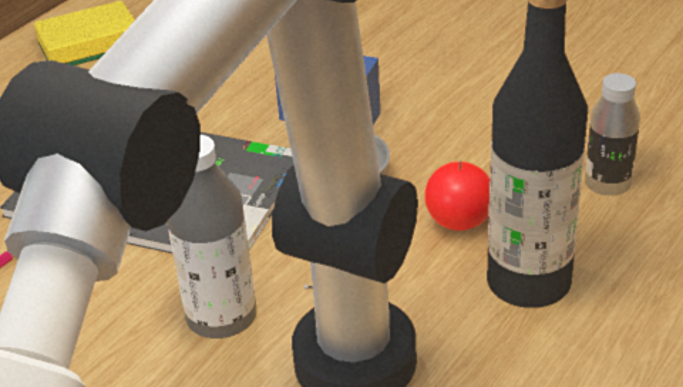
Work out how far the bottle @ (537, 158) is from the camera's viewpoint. The bottle @ (537, 158) sits about 925 millimeters away.
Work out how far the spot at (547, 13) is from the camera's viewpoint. The spot at (547, 13) sits about 871 millimeters away.
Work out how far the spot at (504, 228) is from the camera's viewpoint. The spot at (504, 228) sits about 985 millimeters away.
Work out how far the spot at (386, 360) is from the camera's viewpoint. The spot at (386, 360) sits about 941 millimeters away.
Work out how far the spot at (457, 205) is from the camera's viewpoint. The spot at (457, 205) sits about 1073 millimeters away.
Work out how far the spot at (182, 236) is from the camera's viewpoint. The spot at (182, 236) sits about 953 millimeters away.
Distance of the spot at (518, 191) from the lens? Its depth is about 951 millimeters.
